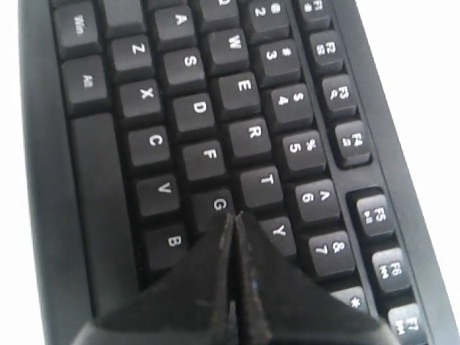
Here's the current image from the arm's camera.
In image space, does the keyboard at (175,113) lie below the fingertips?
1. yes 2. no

2. no

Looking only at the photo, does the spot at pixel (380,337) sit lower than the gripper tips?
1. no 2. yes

2. yes

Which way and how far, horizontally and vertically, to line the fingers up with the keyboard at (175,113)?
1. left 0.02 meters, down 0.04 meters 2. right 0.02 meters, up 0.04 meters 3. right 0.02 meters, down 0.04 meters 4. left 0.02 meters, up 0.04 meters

4. left 0.02 meters, up 0.04 meters

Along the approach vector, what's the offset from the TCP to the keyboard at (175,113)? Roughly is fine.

0.03 meters.

